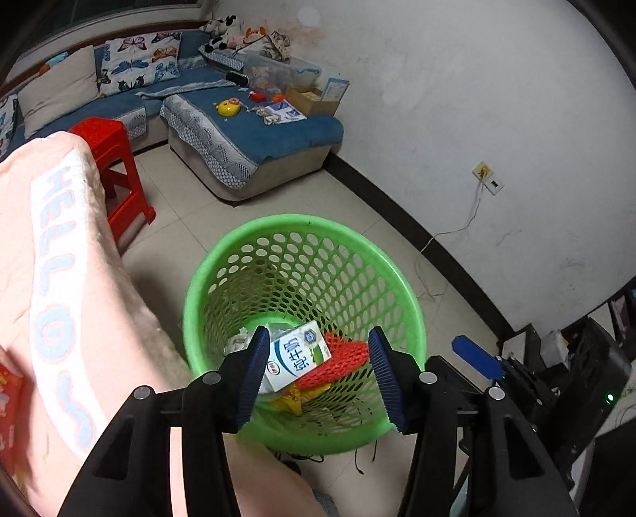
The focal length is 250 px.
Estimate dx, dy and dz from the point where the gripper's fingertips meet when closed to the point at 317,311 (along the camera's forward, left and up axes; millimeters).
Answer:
(305, 1, -41)

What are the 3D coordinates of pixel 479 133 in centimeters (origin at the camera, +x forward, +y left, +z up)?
(84.5, -77.5, 65.5)

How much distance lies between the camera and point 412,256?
1371 millimetres

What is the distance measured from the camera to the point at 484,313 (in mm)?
1316

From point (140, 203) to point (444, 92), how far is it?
1.452 meters

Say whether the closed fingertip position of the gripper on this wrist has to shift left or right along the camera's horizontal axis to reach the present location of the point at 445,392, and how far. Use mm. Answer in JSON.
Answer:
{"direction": "right", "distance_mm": 43}

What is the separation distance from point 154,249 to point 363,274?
0.889 m

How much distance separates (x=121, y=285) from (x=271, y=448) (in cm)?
18.9

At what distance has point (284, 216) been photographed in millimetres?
290

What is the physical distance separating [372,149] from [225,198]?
33.48 inches

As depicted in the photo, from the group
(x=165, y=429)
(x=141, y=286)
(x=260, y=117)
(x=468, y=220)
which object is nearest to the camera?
(x=165, y=429)

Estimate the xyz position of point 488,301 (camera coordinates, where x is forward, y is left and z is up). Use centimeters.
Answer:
(126.0, -107.9, -19.9)

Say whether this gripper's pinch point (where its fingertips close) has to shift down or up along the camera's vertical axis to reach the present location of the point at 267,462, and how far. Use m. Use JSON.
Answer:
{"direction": "down", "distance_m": 0.119}

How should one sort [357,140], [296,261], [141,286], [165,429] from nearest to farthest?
1. [165,429]
2. [296,261]
3. [141,286]
4. [357,140]

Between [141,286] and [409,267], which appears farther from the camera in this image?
[409,267]

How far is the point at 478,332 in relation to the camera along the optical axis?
125.8 cm

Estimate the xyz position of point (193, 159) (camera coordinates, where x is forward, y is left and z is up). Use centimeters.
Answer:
(102.3, 62.4, 55.4)

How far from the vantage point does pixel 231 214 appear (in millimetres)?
1071

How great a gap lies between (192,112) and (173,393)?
1232mm

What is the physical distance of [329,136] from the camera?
1.184 m

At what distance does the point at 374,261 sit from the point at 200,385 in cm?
28.3

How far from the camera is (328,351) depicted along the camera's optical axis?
1.173ft

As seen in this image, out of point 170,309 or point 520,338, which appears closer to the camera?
point 170,309

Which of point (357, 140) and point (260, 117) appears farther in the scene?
point (357, 140)

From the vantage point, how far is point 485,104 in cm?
73.7

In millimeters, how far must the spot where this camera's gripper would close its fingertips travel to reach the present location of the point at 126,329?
144

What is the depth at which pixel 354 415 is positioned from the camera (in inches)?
9.55
